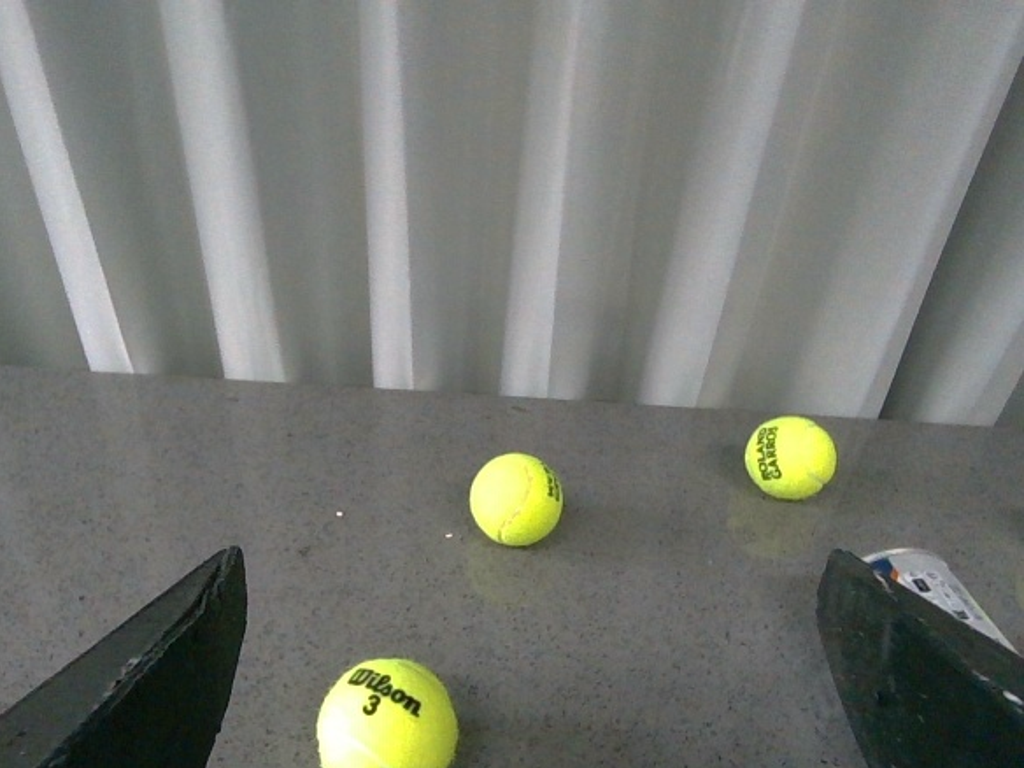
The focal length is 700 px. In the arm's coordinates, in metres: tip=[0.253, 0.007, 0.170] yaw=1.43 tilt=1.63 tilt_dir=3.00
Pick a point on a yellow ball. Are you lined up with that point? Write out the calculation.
Yellow ball: pixel (386, 728)
Going straight down, the gripper lands: below the image
Gap right in the image ≈ -0.038 m
Gap up in the image ≈ 0.147 m
Image right, in the arm's axes = (cos(yaw), sin(yaw)) = (cos(1.43), sin(1.43)) = (0.140, 0.990)
Image up, in the arm's axes = (-sin(yaw), cos(yaw)) = (-0.990, 0.140)
Move = gap right × image right + gap up × image up = -0.038 × (0.140, 0.990) + 0.147 × (-0.990, 0.140) = (-0.151, -0.017) m
New position = tip + move = (0.253, 0.007) + (-0.151, -0.017) = (0.102, -0.010) m
Distance to move = √((-0.151)² + (-0.017)²) = 0.152 m
Lined up (within 0.02 m)? 0.152 ≥ 0.02, so no
